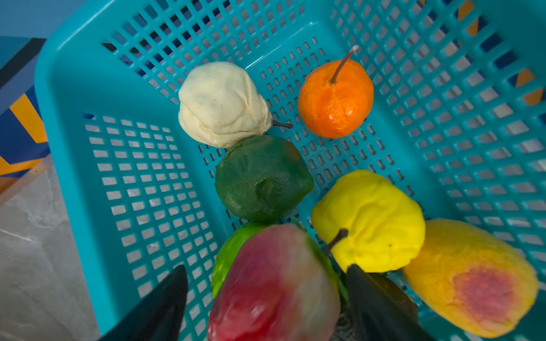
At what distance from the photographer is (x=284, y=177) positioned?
133 millimetres

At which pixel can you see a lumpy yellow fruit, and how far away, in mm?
[368,221], 119 mm

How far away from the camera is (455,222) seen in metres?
0.136

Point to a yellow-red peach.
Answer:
(473, 280)

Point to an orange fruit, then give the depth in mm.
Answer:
(335, 100), 147 mm

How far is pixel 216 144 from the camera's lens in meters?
0.163

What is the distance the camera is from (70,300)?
24.6 cm

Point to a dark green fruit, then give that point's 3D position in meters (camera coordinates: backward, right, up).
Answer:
(262, 177), at (-0.133, -0.003, -0.006)

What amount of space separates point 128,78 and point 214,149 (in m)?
0.097

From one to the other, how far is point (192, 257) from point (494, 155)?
224 mm

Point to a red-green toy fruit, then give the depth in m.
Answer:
[274,283], 0.080 m

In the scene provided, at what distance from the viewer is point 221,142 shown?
0.162 m

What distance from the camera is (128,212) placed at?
0.451 ft

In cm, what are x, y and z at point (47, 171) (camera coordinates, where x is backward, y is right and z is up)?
(-27.9, -32.1, -0.6)

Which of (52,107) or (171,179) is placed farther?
(171,179)

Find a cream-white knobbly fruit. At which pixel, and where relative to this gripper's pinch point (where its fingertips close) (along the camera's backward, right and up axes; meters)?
(221, 103), offset (-0.053, -0.036, 0.097)

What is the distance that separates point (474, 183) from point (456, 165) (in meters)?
0.015

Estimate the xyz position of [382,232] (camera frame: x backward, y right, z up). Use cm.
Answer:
(-11.8, 7.1, -3.7)

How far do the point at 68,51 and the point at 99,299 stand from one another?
0.162 m

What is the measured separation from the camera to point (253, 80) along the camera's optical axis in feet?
0.703

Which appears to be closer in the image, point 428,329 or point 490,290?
point 490,290

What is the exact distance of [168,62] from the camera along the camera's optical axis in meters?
0.180
